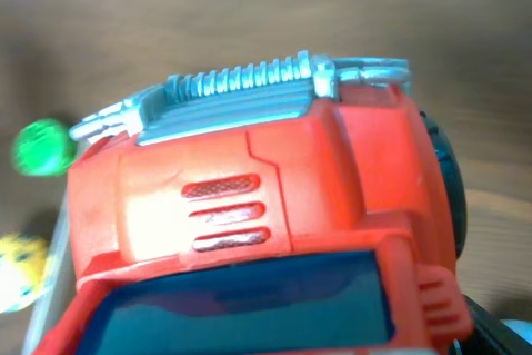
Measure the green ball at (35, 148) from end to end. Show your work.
Physical size ≈ 6.1 cm
Edges: (12, 148), (74, 148)
Size in the image = 74 - 12 = 62 px
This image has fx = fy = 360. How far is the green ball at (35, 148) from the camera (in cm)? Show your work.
Depth = focal length × physical size / size in the image = 360 × 6.1 / 62 = 35.4 cm
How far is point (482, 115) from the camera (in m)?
0.301
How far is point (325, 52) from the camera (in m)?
0.331
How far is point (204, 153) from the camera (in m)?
0.071
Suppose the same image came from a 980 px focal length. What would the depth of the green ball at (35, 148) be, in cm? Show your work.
Depth = focal length × physical size / size in the image = 980 × 6.1 / 62 = 96.4 cm
